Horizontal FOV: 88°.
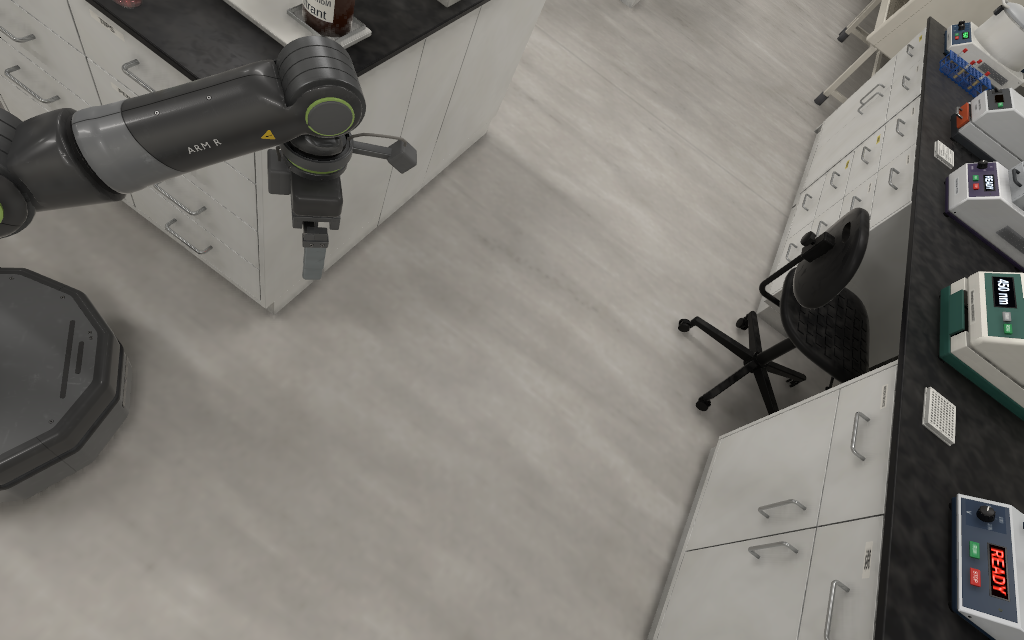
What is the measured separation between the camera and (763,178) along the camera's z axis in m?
3.222

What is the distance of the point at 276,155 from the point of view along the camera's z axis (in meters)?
0.546

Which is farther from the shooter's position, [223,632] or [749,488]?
[749,488]

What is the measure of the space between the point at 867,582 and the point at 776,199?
2559 mm

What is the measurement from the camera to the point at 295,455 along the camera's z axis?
61.01 inches

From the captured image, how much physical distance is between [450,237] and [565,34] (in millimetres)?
1807

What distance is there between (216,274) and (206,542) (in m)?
0.812

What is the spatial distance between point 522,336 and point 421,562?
2.827 ft

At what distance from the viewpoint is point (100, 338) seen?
50.13 inches

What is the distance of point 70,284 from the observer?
154.6 cm

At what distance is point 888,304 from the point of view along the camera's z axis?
2.231m

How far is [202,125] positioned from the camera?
44.3cm

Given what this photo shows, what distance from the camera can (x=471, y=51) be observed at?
170.3 centimetres

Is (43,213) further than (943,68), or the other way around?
(943,68)

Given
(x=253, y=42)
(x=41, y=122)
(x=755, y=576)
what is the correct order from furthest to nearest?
(x=755, y=576) → (x=253, y=42) → (x=41, y=122)

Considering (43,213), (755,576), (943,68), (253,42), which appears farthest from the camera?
(943,68)

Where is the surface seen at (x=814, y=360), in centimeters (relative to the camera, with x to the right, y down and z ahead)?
(103.2, 13.8, 182.4)

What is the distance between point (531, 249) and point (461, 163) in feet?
1.652

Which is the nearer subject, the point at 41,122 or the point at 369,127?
the point at 41,122

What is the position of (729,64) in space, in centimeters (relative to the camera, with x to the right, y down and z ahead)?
(154.0, -180.9, 378.4)

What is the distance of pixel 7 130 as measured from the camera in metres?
0.433

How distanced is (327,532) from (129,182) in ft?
4.149

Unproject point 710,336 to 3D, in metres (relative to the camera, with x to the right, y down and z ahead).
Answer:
(0.895, 0.074, 2.411)
